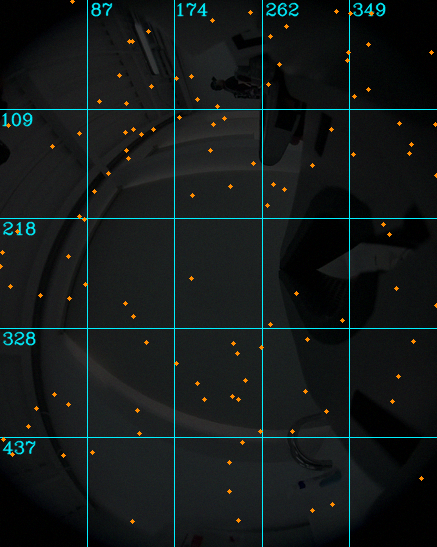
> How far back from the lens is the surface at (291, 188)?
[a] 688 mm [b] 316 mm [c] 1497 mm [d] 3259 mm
a
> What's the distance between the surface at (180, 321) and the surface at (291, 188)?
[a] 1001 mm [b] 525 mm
a
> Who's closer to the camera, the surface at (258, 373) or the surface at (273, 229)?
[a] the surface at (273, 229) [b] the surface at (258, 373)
b
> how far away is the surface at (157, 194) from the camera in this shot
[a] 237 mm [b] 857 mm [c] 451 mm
b
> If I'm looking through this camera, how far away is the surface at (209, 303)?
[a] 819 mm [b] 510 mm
b
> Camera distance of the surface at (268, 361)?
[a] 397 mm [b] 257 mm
a
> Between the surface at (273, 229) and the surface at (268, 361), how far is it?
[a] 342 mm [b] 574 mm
b
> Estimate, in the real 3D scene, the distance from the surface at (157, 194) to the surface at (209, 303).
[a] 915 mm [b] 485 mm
a
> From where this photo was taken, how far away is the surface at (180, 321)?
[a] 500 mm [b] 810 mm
a
